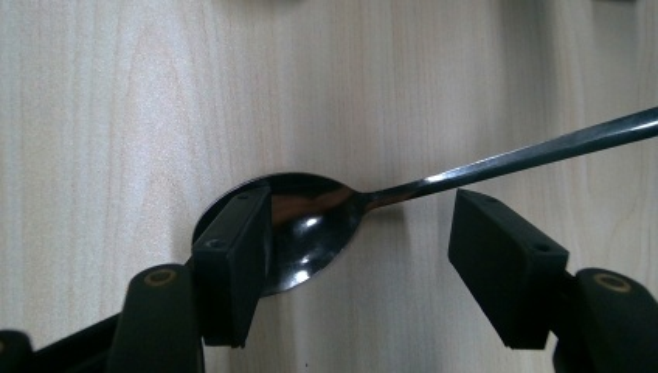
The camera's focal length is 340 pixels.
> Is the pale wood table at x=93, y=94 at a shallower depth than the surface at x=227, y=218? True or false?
False.
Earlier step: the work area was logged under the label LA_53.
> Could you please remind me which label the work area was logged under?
The work area was logged under the label LA_53.
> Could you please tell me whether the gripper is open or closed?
The gripper is open, with a clear gap between its two fingers.
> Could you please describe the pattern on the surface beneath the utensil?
The surface has a pale wood-grain pattern with fine streaks.
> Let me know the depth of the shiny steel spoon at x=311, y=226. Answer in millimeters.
Roughly 92 mm.
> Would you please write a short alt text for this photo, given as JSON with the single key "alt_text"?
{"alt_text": "A shiny spoon lying on a surface near two black gripper fingers."}
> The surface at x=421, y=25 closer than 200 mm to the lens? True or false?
True.
